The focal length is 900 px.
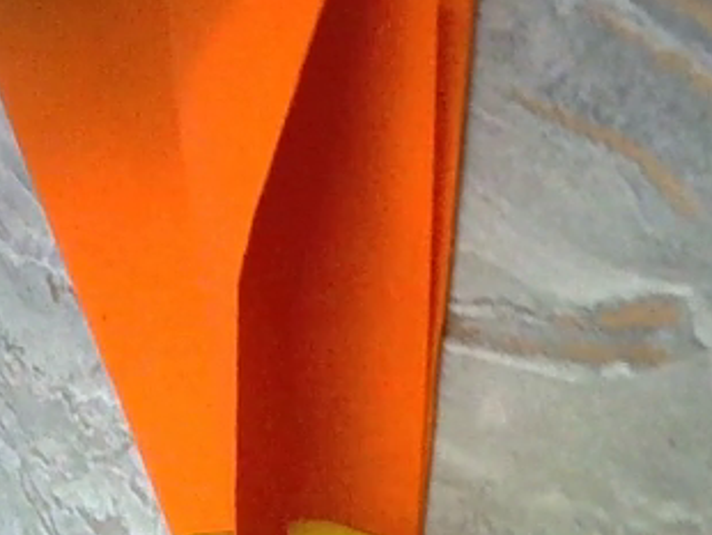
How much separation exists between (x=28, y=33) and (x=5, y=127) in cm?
2.0

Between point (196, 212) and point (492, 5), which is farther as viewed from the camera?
point (196, 212)

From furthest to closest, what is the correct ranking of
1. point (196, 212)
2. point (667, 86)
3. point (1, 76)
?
point (1, 76) → point (196, 212) → point (667, 86)

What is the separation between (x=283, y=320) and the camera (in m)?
0.093

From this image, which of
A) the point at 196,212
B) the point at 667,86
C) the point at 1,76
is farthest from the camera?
the point at 1,76

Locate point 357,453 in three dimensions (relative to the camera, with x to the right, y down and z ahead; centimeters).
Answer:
(0.0, 1.8, 9.1)

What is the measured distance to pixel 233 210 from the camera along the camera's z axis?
0.096m

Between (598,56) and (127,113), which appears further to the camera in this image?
(127,113)

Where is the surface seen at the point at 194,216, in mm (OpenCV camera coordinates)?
(-19, -6, 106)

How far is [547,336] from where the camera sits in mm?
80

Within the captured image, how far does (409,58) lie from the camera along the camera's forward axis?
0.082 m

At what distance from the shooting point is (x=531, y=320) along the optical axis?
8.1 centimetres

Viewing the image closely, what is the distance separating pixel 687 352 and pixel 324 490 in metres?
0.039

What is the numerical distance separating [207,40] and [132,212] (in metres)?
0.030

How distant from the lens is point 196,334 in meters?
0.109

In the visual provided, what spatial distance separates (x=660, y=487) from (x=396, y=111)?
3.9 centimetres

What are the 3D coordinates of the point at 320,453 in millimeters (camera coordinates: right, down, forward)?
(-4, 19, 93)

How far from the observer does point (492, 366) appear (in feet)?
0.274

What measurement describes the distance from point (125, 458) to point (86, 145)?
45 mm

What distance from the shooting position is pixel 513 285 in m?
0.081

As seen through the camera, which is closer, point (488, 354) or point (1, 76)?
point (488, 354)

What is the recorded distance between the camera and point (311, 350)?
9.2cm
